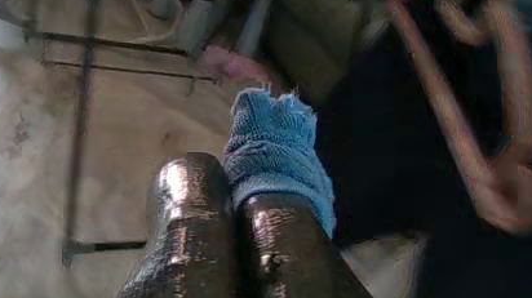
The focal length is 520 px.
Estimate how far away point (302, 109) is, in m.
0.10
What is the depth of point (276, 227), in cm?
7.2
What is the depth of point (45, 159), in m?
1.16
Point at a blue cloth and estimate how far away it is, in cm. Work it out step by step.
Position in the image: (269, 152)
Edge pixels: (225, 150), (321, 166)
Apparent size = √((321 - 225)² + (166 - 150)²) = 97 px
Actual size ≈ 1.8 cm
Distance from the camera = focal length · actual size / apparent size = 520 · 1.8 / 97 = 9.6 cm
